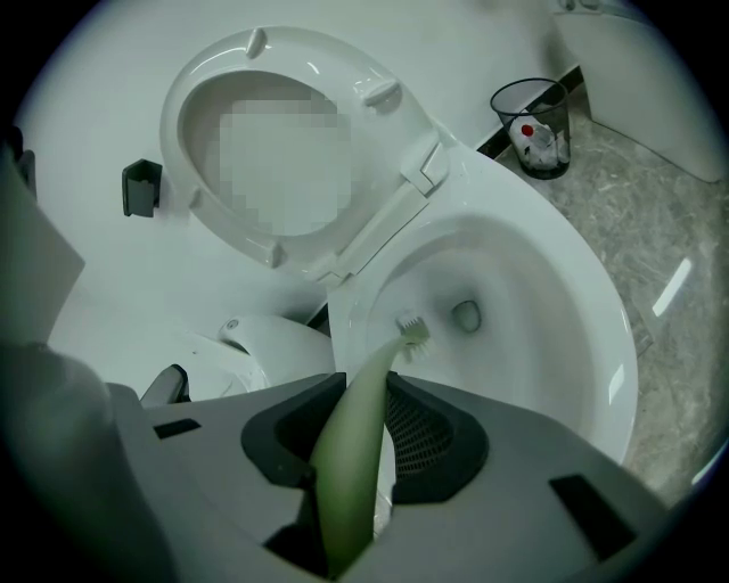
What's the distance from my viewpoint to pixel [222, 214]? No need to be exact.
0.23m
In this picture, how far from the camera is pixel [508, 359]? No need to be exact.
0.25m
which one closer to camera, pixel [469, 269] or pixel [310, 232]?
pixel [310, 232]
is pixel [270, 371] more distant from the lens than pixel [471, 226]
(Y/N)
Y
